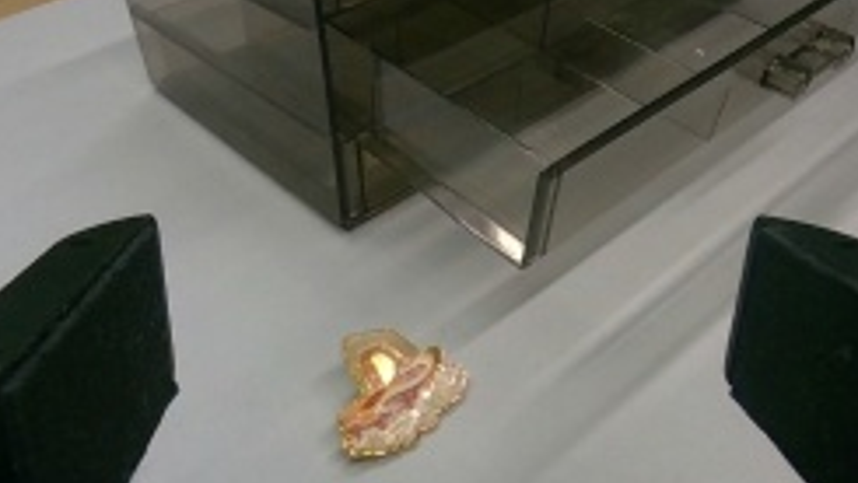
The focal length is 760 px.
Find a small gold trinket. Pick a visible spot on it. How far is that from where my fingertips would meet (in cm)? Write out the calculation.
Where the fingertips would meet: at (463, 308), depth ~ 11.2 cm
Small gold trinket: at (400, 397), depth ~ 19.3 cm
Forward = object depth - fingertip depth = 19.3 - 11.2 = 8.1 cm
Right of the fingertips ~ -0.9 cm
Down from the fingertips ~ 2.4 cm
Total distance = sqrt(forward**2 + right**2 + down**2) = sqrt(8.1**2 + (-0.9)**2 + 2.4**2) = 8.5 cm
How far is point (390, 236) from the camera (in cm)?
24.9
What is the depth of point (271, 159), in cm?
26.4
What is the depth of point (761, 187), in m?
0.257
